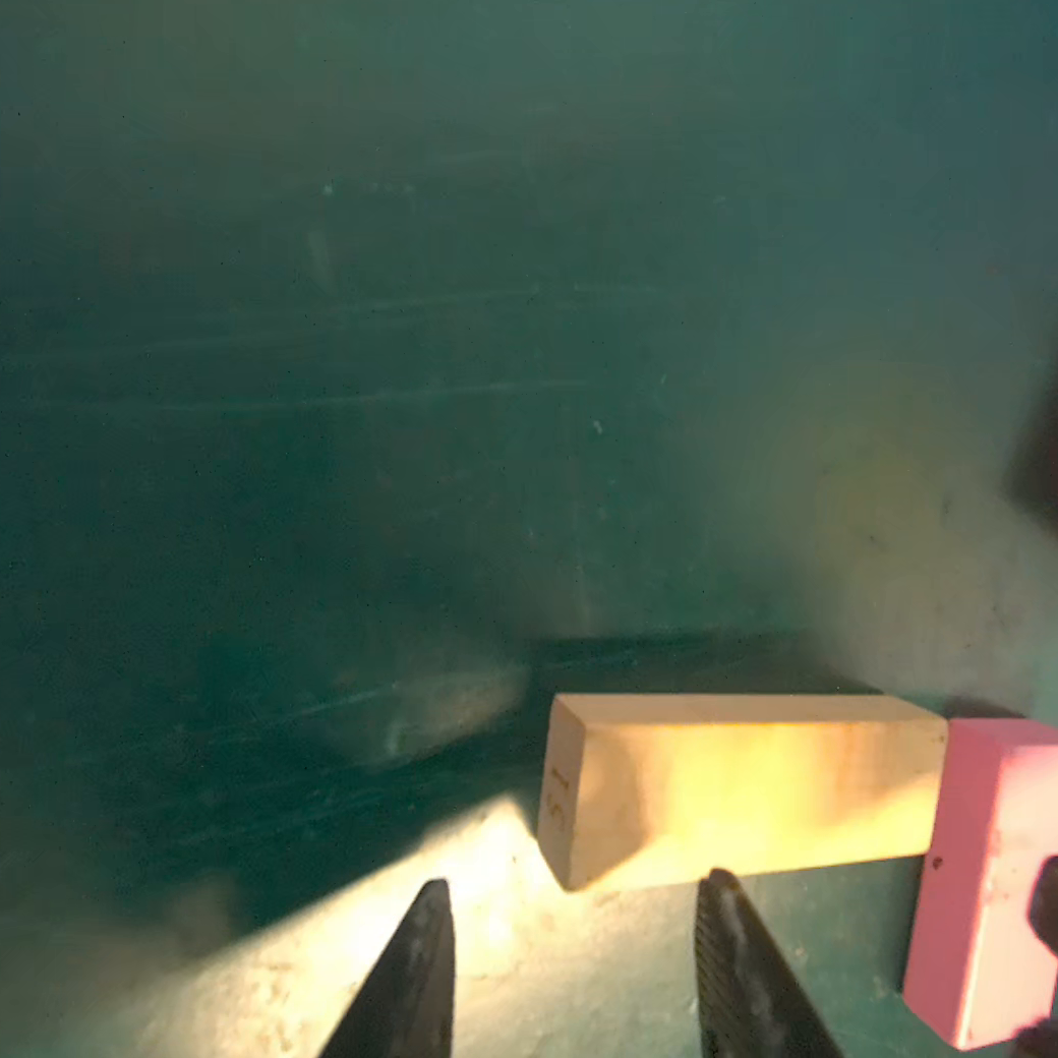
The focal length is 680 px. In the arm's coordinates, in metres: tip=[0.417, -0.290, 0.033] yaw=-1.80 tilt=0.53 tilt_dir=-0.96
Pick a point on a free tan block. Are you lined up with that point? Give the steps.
Free tan block: pixel (692, 784)
Going straight down, the gripper lands at: (547, 860)
Gap right in the picture ≈ 0.023 m
Gap up in the picture ≈ 0.008 m
Picture right, in the arm's axes = (cos(yaw), sin(yaw)) = (cos(-1.80), sin(-1.80)) = (-0.227, -0.974)
Picture up, in the arm's axes = (-sin(yaw), cos(yaw)) = (0.974, -0.227)
Move = gap right * picture right + gap up * picture up = 0.023 * (-0.227, -0.974) + 0.008 * (0.974, -0.227) = (0.003, -0.024) m
Target = tip + move = (0.417, -0.290) + (0.003, -0.024) = (0.420, -0.314) m
Distance to move = sqrt(0.003^2 + (-0.024)^2) = 0.024 m
Lined up (within 0.02 m)? 0.024 >= 0.02, so no
